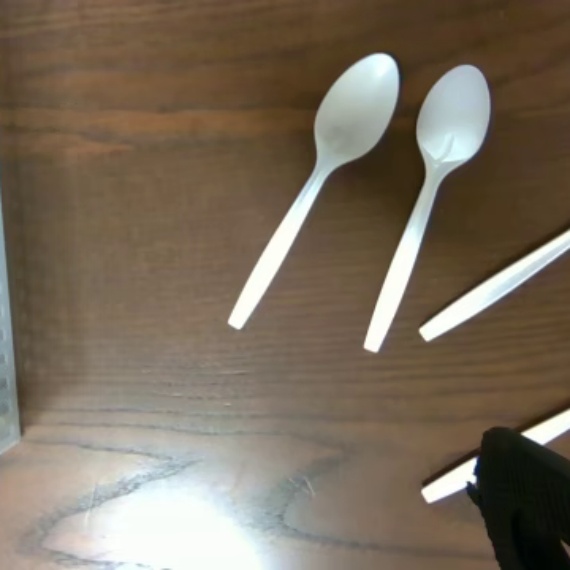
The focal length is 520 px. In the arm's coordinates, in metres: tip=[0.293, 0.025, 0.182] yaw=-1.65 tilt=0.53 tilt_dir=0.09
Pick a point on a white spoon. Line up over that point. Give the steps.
White spoon: at (361, 100)
Spot straight below the gripper: (259, 376)
Gap right in the image ≈ 0.056 m
Gap up in the image ≈ 0.150 m
Image right, in the arm's axes = (cos(yaw), sin(yaw)) = (cos(-1.65), sin(-1.65)) = (-0.079, -0.997)
Image up, in the arm's axes = (-sin(yaw), cos(yaw)) = (0.997, -0.079)
Move = gap right × image right + gap up × image up = 0.056 × (-0.079, -0.997) + 0.150 × (0.997, -0.079) = (0.145, -0.068) m
New position = tip + move = (0.293, 0.025) + (0.145, -0.068) = (0.438, -0.043) m
Distance to move = √(0.145² + (-0.068)²) = 0.160 m
Lined up before the move (within 0.02 m)? 0.160 ≥ 0.02, so no
